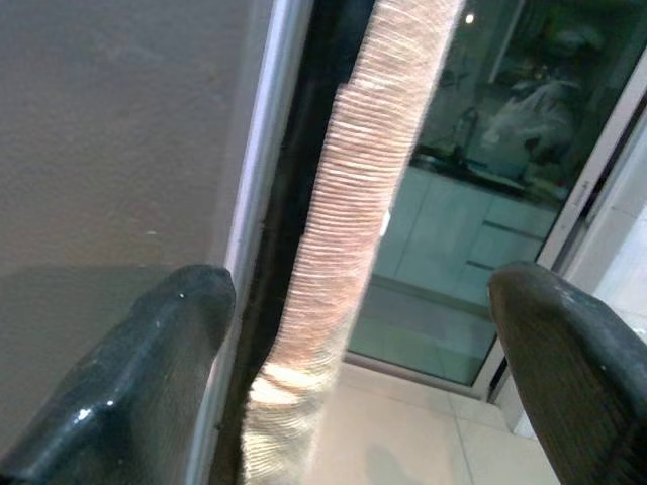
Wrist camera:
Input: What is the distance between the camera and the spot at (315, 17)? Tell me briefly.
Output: 96 mm from the camera.
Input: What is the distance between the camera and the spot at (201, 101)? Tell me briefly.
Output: 107 mm from the camera.
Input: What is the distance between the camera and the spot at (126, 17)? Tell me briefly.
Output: 90 mm from the camera.
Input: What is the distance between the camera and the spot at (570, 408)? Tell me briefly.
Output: 68 mm from the camera.
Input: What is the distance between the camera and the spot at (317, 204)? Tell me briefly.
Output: 120 mm from the camera.
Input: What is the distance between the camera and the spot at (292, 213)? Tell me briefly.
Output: 119 mm from the camera.
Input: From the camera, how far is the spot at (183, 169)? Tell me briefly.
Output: Around 108 mm.
